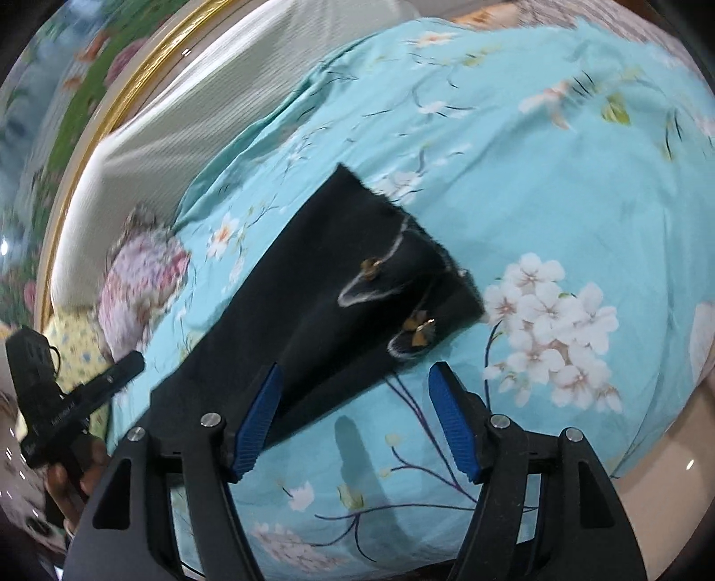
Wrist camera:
**Looking at this photo, what's the depth of point (180,470) in cm? Digits only.**
5.9

**Looking at this photo, what's the depth of point (344,59) in cm? Digits only.**
42.7

**Looking at this photo, what's the depth of point (378,529) in cm? Digits only.**
9.5

**Looking at this photo, what's the depth of point (534,347) in cm? Digits only.**
9.2

**Looking at this photo, what's the depth of point (429,177) in cm? Digits only.**
17.7

